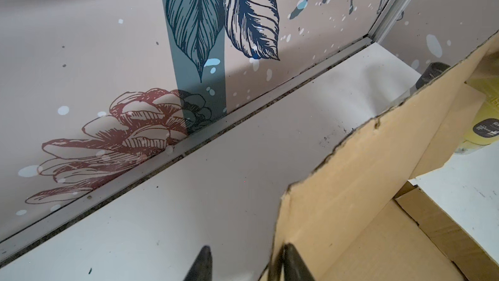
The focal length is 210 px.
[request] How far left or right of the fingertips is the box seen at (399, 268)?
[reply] Right by 0.220 meters
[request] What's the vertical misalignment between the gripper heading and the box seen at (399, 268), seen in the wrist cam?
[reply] Down by 0.213 meters
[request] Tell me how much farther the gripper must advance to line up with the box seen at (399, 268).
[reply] 0.127 meters
